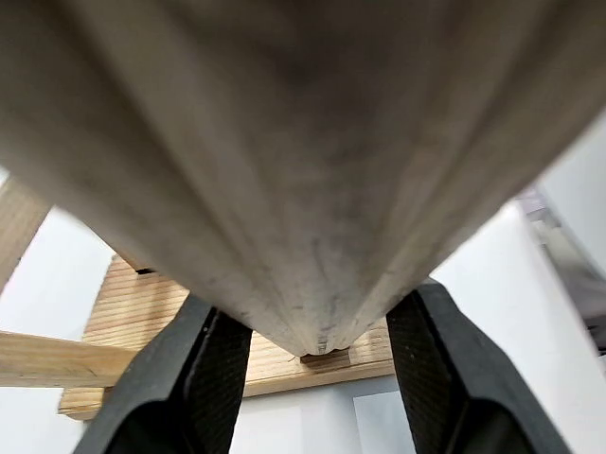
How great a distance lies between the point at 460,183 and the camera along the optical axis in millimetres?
42

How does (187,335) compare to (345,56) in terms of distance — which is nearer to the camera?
(345,56)

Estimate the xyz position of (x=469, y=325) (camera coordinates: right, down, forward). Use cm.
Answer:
(3.4, 1.8, 6.2)

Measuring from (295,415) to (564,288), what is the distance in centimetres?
23.0

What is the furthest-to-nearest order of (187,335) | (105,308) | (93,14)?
(105,308), (187,335), (93,14)

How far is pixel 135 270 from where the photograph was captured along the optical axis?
0.747 ft

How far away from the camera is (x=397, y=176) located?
4.0cm

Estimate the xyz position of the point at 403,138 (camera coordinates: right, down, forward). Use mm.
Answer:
(12, -13, 36)

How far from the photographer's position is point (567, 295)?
225 millimetres

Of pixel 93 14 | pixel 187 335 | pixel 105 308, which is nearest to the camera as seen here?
pixel 93 14

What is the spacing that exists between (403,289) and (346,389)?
0.16 metres

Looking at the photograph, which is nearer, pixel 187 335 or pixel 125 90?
pixel 125 90

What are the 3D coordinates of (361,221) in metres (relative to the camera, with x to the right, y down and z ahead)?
(0.008, -0.004, 0.047)

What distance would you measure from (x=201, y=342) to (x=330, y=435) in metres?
0.17

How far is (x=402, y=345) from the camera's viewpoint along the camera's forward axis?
7.7cm

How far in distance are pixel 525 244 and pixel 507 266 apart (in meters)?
0.03

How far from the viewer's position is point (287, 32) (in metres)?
0.03

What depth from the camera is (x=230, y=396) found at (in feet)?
0.23

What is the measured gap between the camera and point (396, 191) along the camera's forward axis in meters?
0.04

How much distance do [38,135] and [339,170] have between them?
3.6cm

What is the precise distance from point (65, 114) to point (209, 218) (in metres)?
0.02

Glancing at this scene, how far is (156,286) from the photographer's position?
0.21 metres
